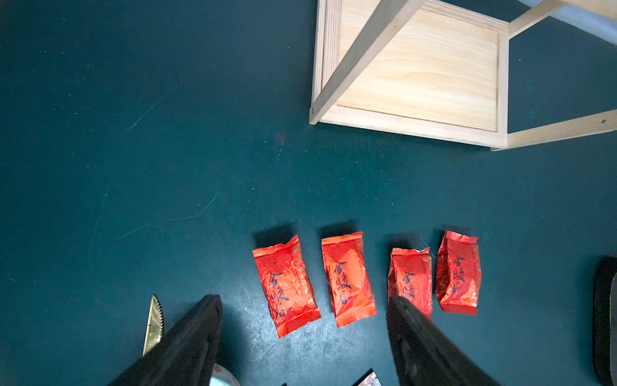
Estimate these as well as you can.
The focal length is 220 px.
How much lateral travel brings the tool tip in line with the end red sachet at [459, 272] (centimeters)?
right 21.1 centimeters
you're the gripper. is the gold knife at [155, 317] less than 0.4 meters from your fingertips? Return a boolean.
true
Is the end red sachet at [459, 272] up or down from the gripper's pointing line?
down
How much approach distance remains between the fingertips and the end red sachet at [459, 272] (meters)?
0.150 meters
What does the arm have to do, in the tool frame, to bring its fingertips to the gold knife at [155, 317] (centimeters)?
left 16.2 centimeters, down 13.5 centimeters, forward 8.7 centimeters
